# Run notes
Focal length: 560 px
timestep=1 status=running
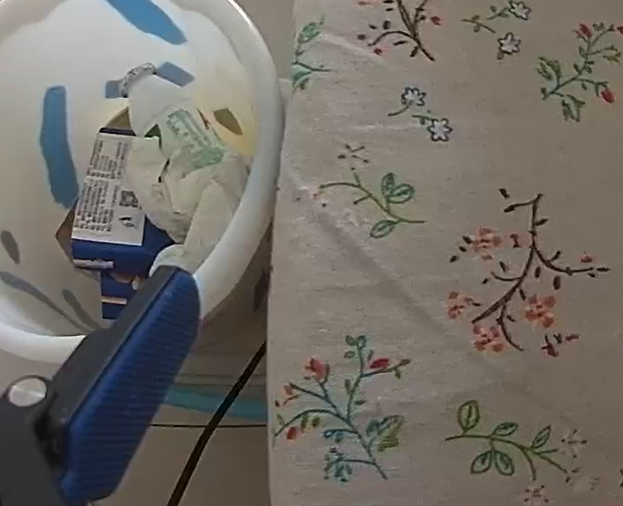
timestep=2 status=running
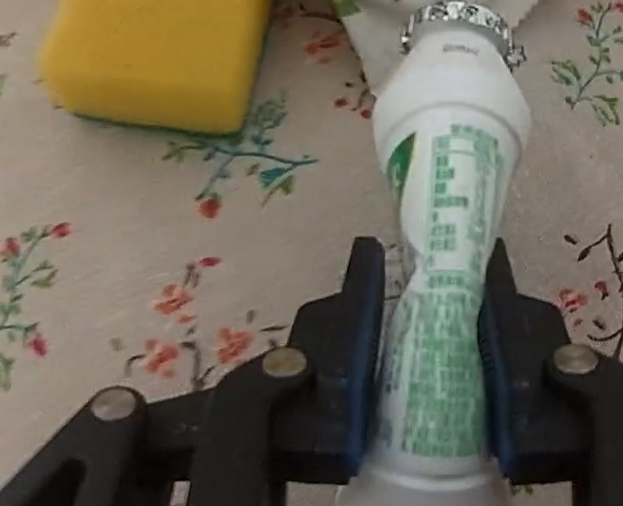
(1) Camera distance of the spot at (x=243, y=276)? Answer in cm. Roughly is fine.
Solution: 15
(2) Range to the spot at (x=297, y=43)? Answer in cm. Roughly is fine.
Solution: 16
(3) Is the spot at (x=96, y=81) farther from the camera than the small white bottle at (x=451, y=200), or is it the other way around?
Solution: spot at (x=96, y=81)
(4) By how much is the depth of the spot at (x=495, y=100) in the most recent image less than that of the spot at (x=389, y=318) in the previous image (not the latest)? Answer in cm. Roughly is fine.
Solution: 8
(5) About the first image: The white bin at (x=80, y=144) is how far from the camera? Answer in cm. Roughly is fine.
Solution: 35
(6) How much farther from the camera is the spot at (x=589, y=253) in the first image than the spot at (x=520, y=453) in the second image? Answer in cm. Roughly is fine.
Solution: 10
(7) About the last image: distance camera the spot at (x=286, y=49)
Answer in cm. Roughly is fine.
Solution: 16
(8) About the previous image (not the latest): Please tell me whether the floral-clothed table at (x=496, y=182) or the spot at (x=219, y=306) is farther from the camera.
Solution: spot at (x=219, y=306)
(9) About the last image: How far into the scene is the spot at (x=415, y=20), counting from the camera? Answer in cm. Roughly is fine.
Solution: 13
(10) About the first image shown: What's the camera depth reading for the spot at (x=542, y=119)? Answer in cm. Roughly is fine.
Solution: 18
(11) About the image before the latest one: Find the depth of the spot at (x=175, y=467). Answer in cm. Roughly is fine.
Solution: 48
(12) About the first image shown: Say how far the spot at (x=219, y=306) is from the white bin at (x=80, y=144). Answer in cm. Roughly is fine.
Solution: 21
